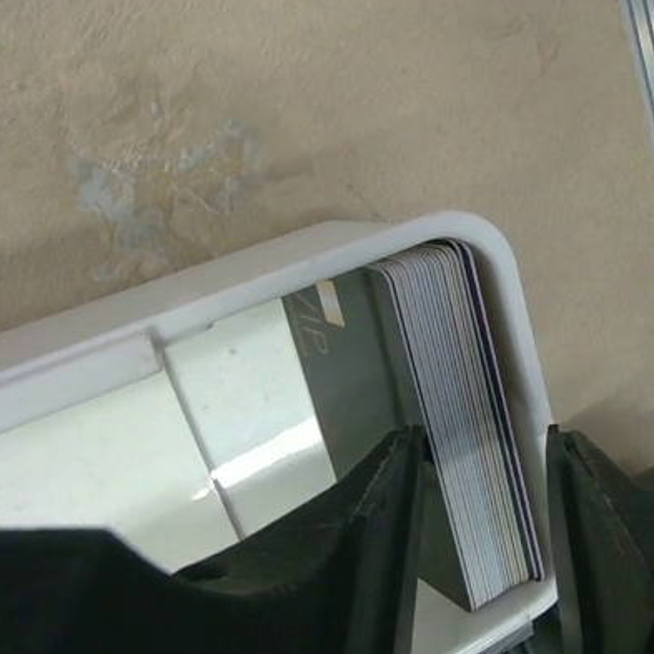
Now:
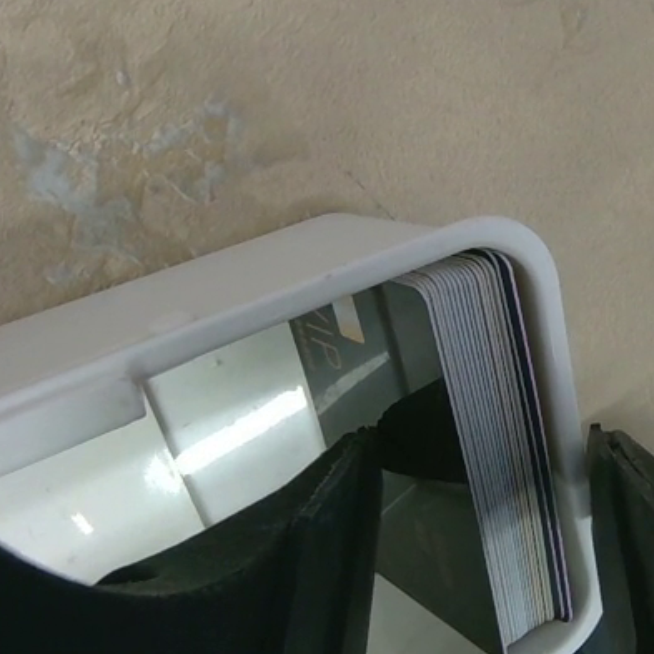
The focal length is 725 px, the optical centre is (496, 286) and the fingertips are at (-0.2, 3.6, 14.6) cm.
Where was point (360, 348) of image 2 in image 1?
[342, 332]
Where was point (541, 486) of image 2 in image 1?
[504, 442]
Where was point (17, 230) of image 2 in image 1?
[69, 236]
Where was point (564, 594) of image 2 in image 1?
[536, 554]
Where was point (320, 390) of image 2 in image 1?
[313, 373]
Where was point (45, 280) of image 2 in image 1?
[91, 278]
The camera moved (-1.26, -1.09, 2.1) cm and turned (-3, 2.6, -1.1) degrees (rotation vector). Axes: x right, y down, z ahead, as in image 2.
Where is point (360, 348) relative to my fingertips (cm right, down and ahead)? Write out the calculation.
Same point in image 1: (342, 332)
Lens distortion: small
With the camera's turn undone = (342, 332) rotated by (3, -2.6, 1.1) degrees = (307, 291)
Parallax in y = 291 − 348 = -57 px
Pixels from centre = 291 − 286 = 5 px
Depth = (focal length × move down − pixels from centre × move ahead) ÷ parallax = (725 × (-1.09) − 5 × 2.1) ÷ (-57) = (-790.25 − 10.5) ÷ (-57) = -800.75 ÷ (-57) = 14.0 cm
Right of the camera = (x − centre x) × depth ÷ focal length = (360 − 496) × 14.0 ÷ 725 = -2.6 cm
Down from the camera = (y − centre y) × depth ÷ focal length = (348 − 286) × 14.0 ÷ 725 = 1.2 cm
From the fingertips = (right, down, depth) − fingertips = (-2.6, 1.2, 14.0) − (-0.2, 3.6, 14.6) = (-2.4, -2.4, -0.6) cm
Between the fingers? no
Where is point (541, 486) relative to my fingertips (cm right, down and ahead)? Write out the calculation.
Same point in image 1: (504, 442)
Lens distortion: small
With the camera's turn undone = (504, 442) rotated by (3, -2.6, 1.1) degrees = (469, 403)
Parallax in y = 403 − 486 = -83 px
Pixels from centre = 403 − 286 = 117 px
Depth = (focal length × move down − pixels from centre × move ahead) ÷ parallax = (725 × (-1.09) − 117 × 2.1) ÷ (-83) = (-790.25 − 245.7) ÷ (-83) = -1035.95 ÷ (-83) = 12.5 cm
Right of the camera = (x − centre x) × depth ÷ focal length = (541 − 496) × 12.5 ÷ 725 = 0.8 cm
Down from the camera = (y − centre y) × depth ÷ focal length = (486 − 286) × 12.5 ÷ 725 = 3.4 cm
From the fingertips = (right, down, depth) − fingertips = (0.8, 3.4, 12.5) − (-0.2, 3.6, 14.6) = (1.0, -0.2, -2.1) cm
Between the fingers? maybe
